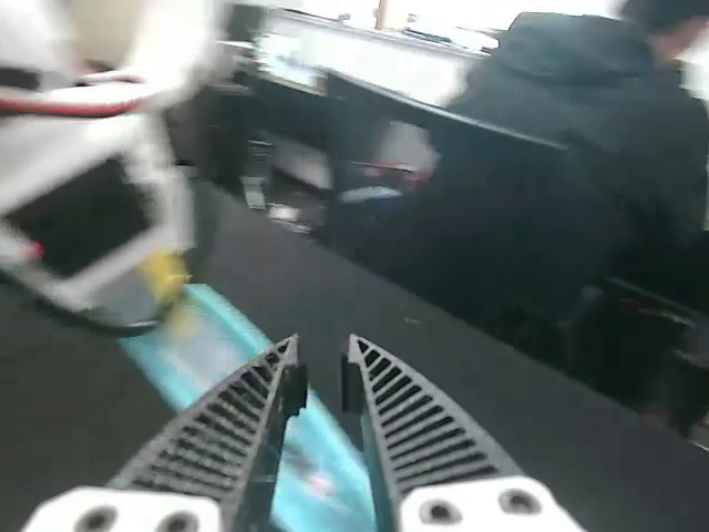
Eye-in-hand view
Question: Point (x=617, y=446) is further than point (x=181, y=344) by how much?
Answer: 0.219m

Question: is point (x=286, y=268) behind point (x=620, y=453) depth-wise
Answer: yes

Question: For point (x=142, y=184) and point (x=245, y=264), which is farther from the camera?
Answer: point (x=245, y=264)

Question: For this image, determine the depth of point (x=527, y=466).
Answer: 0.372m

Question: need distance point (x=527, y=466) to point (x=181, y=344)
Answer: 0.295m

